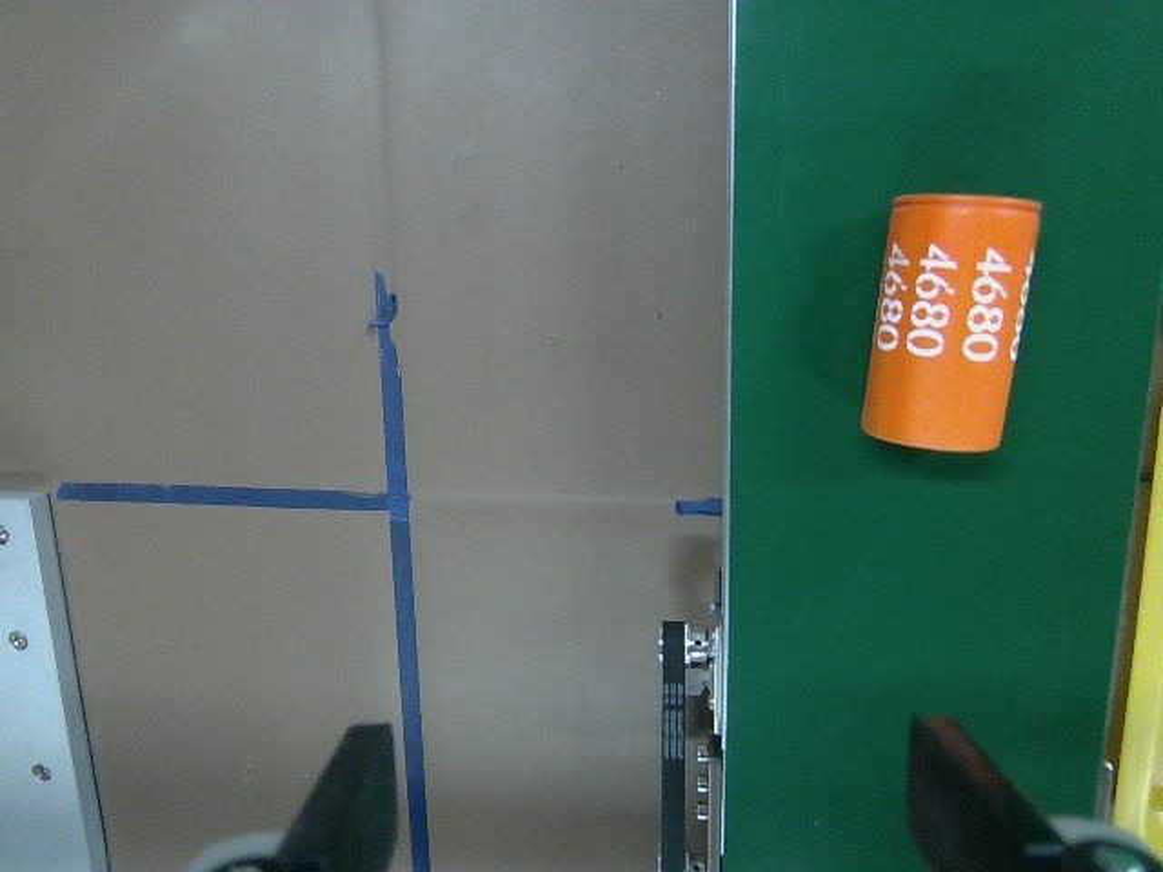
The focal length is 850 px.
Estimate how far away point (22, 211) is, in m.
0.41
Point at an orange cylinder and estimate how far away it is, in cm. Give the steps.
Location: (958, 253)
Endpoints: (930, 447), (969, 194)
Apparent size = √((969 - 930)² + (447 - 194)²) = 256 px
True size ≈ 8.3 cm
Depth = focal length · true size / apparent size = 850 · 8.3 / 256 = 27.6 cm
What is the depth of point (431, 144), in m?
0.38
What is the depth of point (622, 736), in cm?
43.3
